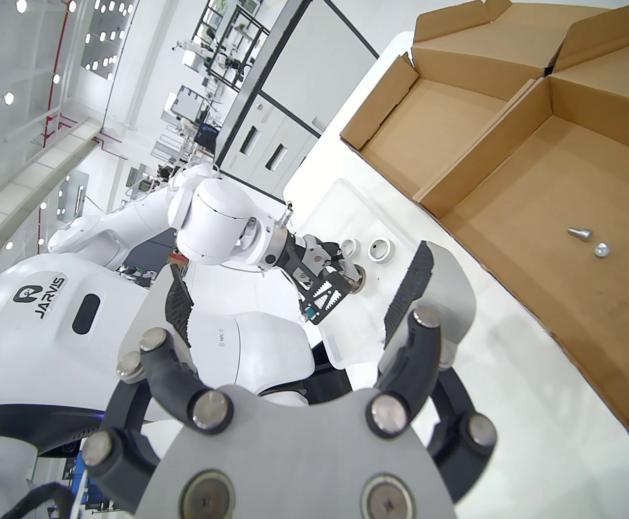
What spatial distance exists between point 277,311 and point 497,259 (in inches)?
71.90

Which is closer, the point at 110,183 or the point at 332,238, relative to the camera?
the point at 332,238

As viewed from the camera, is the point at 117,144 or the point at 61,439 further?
the point at 117,144

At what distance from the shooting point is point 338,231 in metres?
0.572

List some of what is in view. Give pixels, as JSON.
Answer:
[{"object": "nut", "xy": [599, 250]}, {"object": "bolt", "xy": [579, 233]}]

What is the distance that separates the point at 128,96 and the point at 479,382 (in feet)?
22.153

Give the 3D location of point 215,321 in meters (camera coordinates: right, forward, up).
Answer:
(-0.186, 0.519, -0.153)

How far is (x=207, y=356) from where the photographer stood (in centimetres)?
44.0

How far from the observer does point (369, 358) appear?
39.7 cm

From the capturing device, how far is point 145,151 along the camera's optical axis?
5428 mm

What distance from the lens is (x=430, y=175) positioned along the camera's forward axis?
16.22 inches

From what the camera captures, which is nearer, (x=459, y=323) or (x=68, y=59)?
(x=459, y=323)

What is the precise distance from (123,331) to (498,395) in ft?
1.730

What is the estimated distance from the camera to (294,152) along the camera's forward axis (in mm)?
1037

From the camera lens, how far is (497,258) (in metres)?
0.293

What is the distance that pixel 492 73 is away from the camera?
327 millimetres

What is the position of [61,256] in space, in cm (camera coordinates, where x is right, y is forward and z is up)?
(-40.5, 38.8, -0.8)

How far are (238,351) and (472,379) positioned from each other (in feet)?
1.316
